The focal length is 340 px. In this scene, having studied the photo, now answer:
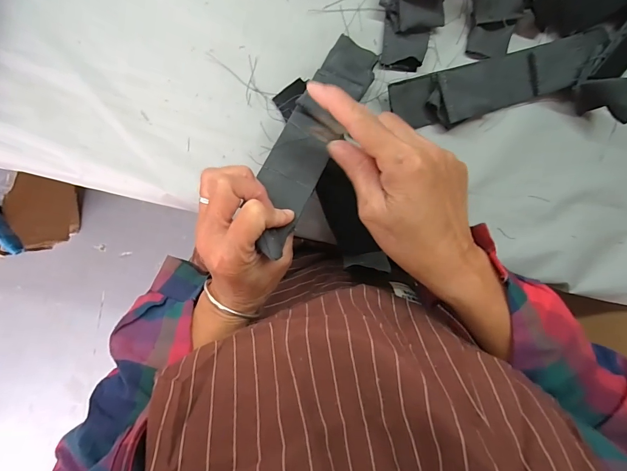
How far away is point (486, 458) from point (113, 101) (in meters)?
0.377

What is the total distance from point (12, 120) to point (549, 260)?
543 mm

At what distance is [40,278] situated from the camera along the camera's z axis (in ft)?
3.493

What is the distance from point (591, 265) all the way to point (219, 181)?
39.9 cm

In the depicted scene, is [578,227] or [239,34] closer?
[239,34]

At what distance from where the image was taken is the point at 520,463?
0.505 feet

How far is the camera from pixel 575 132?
34.5 centimetres

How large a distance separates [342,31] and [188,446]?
1.136 ft

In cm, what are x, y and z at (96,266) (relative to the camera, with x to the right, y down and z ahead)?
(-68.6, 9.6, 109.3)

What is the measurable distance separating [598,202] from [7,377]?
158.5 centimetres

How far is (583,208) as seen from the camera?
36.2cm

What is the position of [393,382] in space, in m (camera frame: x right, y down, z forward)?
(0.039, 0.071, 0.166)

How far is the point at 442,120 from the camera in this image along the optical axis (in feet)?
1.085

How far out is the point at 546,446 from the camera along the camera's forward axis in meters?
0.162

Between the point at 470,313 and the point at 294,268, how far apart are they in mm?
194

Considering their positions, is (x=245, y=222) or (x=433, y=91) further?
(x=433, y=91)

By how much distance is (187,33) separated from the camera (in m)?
0.315

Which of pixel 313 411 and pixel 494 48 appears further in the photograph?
pixel 494 48

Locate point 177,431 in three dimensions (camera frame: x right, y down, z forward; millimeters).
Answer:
(-63, 90, 161)

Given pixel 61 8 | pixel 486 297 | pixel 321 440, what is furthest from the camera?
pixel 61 8

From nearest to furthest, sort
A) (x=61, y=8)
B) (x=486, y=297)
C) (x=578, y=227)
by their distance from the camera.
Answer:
1. (x=486, y=297)
2. (x=61, y=8)
3. (x=578, y=227)

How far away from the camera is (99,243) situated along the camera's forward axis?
1.074 m

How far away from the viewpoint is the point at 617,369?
26.0cm
